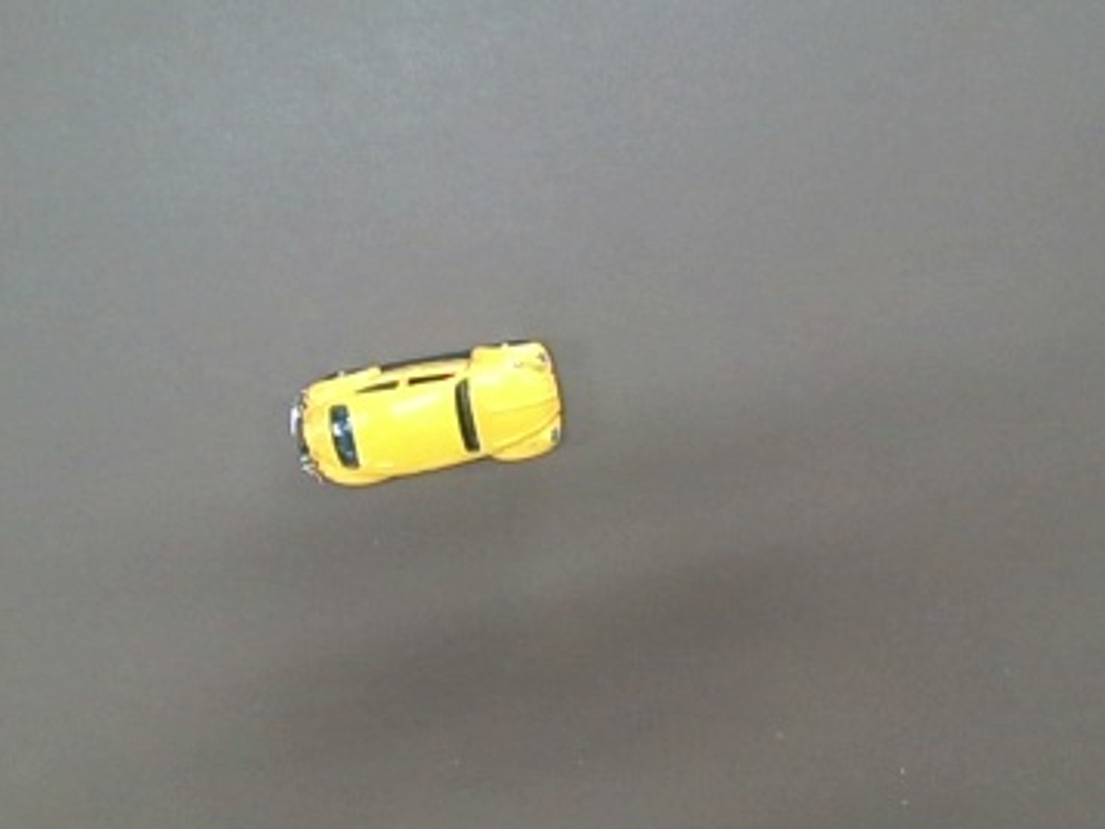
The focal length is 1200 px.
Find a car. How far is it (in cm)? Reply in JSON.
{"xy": [379, 422], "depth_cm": 47.1}
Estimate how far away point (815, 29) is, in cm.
47.9
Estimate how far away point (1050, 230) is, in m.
0.499
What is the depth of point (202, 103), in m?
0.475
